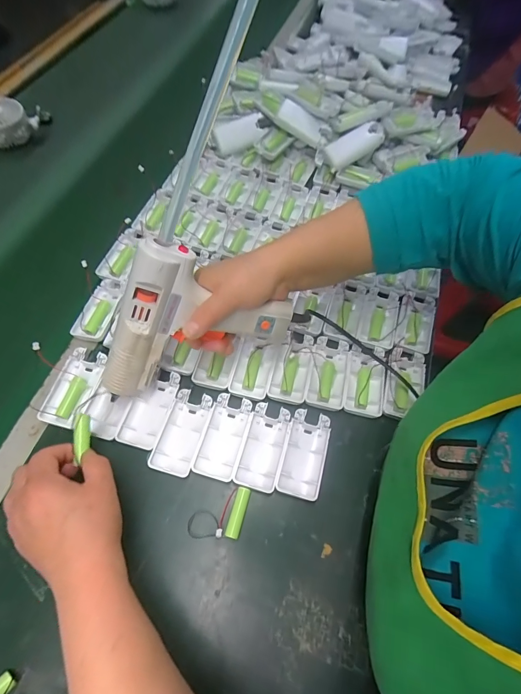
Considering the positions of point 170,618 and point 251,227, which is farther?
point 251,227

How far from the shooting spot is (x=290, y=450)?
1.255ft

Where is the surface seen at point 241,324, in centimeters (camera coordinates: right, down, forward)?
(-2.0, -2.0, 36.1)

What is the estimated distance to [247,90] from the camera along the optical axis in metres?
0.702

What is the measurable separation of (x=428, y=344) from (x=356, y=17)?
832mm

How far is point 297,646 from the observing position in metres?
0.295

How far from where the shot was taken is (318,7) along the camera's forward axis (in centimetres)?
100.0

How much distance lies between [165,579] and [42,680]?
0.120 m

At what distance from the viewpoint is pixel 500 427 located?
231 mm

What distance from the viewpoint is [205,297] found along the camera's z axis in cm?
33.6

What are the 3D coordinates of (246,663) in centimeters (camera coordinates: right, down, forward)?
(-1.3, 28.2, 28.7)

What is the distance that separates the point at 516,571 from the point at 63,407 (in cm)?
41.9

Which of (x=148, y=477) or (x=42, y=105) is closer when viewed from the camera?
(x=148, y=477)

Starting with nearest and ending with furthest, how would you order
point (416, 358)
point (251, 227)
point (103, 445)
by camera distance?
1. point (103, 445)
2. point (416, 358)
3. point (251, 227)

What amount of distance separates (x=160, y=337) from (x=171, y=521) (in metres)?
0.186

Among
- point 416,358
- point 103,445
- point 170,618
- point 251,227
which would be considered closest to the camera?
point 170,618

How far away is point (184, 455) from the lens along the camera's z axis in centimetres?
37.8

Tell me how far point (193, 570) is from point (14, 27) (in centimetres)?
146.1

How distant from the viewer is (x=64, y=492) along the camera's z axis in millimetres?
260

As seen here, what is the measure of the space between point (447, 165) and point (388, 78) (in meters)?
0.567

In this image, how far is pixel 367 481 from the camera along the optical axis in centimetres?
37.5

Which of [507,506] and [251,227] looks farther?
[251,227]

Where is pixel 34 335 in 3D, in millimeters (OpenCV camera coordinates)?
(-398, -16, 608)
